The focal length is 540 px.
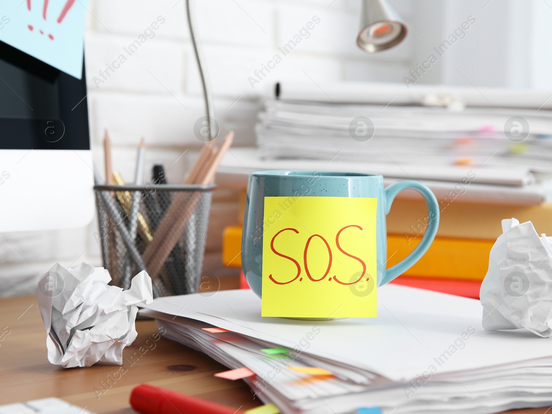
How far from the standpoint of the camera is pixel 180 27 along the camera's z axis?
0.90 meters

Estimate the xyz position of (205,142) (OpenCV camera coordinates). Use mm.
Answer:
(-122, -110, 932)

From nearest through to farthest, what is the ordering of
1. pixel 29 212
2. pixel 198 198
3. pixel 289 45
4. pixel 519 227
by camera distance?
pixel 519 227 → pixel 29 212 → pixel 198 198 → pixel 289 45

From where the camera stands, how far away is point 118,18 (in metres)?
0.83

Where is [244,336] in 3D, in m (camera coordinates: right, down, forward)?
(-0.03, 0.10, 0.43)

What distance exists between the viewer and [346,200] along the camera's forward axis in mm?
459

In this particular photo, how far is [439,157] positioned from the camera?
79 cm

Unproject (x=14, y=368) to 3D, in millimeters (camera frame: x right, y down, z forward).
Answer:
(-210, 129, 439)

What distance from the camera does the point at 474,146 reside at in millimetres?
794

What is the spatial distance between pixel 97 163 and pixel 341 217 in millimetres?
512

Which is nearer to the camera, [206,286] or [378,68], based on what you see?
[206,286]

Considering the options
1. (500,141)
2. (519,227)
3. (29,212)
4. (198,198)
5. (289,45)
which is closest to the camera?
(519,227)

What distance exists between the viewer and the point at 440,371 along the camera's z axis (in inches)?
13.3

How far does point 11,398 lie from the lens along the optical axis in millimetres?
371

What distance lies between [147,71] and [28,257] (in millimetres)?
338

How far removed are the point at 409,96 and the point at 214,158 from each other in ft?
1.15

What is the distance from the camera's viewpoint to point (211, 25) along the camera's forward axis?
36.5 inches

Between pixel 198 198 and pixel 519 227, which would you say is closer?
pixel 519 227

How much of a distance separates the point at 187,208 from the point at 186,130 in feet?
1.06

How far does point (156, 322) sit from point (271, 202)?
191mm

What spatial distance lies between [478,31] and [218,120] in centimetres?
52

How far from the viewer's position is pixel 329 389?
0.33 m

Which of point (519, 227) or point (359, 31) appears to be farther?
point (359, 31)
